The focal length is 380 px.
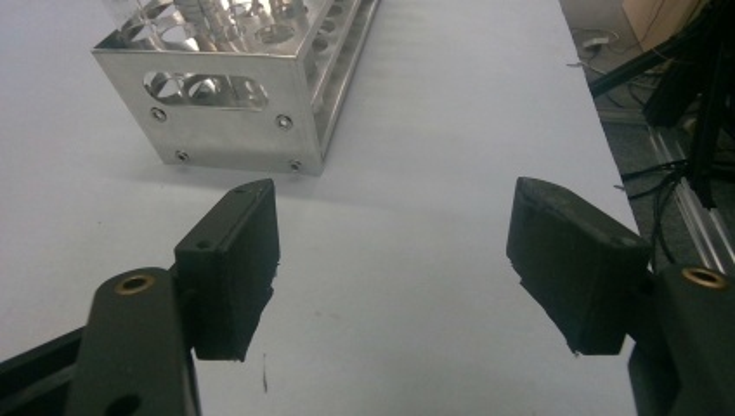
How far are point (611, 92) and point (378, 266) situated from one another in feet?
5.249

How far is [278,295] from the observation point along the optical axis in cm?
17.0

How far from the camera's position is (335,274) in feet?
0.576

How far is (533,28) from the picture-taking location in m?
0.315

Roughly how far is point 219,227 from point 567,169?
197 millimetres

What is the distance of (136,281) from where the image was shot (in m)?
0.069

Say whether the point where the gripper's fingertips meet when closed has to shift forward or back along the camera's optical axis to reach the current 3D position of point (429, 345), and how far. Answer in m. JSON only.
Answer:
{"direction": "forward", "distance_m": 0.041}

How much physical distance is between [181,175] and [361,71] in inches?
5.89

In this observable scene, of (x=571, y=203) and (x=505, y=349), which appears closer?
(x=571, y=203)

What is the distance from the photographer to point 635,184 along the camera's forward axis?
3.739ft

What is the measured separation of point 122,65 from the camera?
178mm

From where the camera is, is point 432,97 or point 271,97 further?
point 432,97

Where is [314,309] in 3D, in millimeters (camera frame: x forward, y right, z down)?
(165, -23, 44)

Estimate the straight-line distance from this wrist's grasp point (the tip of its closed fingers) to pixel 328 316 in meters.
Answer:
0.069

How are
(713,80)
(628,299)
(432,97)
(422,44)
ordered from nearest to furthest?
(628,299) → (432,97) → (422,44) → (713,80)

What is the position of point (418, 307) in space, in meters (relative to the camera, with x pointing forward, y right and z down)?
(0.164, 0.022, 0.043)

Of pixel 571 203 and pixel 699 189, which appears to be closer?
pixel 571 203

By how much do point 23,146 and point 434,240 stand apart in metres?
0.274

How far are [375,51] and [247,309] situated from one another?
0.272m

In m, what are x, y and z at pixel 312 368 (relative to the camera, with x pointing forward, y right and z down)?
(0.149, -0.021, 0.064)

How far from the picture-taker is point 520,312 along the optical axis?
16.0cm

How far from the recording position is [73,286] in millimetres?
178

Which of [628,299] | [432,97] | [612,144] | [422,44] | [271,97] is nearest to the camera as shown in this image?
[628,299]

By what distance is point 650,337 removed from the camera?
0.066 m

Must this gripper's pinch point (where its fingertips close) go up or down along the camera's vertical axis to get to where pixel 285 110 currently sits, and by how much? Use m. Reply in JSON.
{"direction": "up", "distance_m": 0.054}

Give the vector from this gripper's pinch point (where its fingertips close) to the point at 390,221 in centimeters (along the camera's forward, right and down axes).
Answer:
(8.1, 0.3, 0.0)

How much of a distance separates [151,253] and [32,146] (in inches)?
5.65
